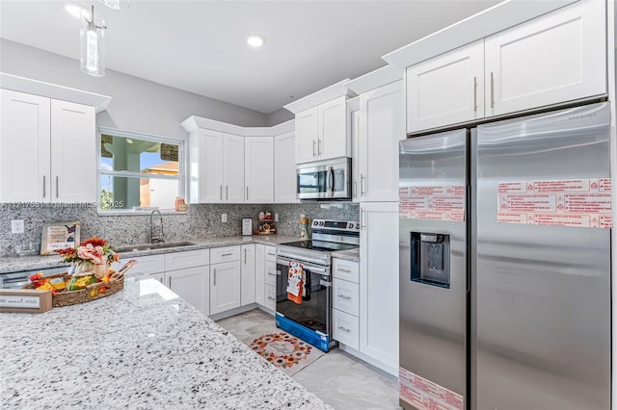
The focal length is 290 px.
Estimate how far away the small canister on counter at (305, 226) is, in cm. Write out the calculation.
Edge pixels: (305, 214), (305, 239)
Physical size ≈ 31.8 cm
Apparent size = 239 - 214 = 25 px
Depth = focal length * physical size / apparent size = 290 * 31.8 / 25 = 368.9 cm
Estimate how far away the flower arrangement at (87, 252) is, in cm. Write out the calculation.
Edge pixels: (55, 252), (119, 255)
Physical size ≈ 29.2 cm
Apparent size = sqrt((119 - 55)^2 + (255 - 252)^2) = 64 px
Depth = focal length * physical size / apparent size = 290 * 29.2 / 64 = 132.3 cm
